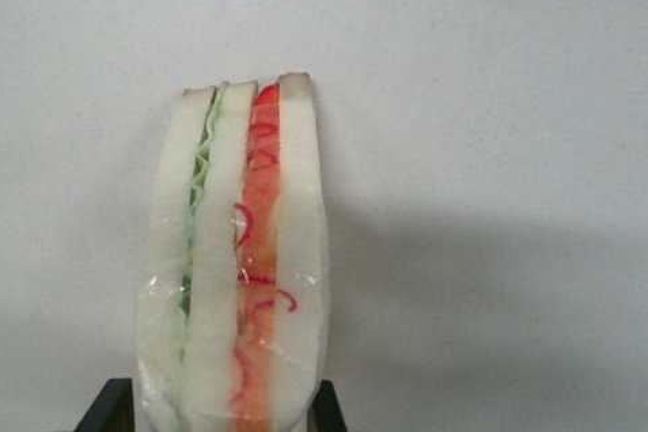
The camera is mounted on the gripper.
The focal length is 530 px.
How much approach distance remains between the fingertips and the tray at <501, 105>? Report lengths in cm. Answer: 3.3 cm in the pointing direction.
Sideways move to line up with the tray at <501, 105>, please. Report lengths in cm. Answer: Looks like 9.5 cm right.
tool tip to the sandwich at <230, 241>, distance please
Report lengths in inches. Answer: Around 2.1 in, I'd say.
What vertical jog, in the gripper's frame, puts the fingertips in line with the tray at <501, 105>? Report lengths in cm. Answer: It's 9.3 cm up in the gripper's frame.
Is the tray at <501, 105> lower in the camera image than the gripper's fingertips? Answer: No.
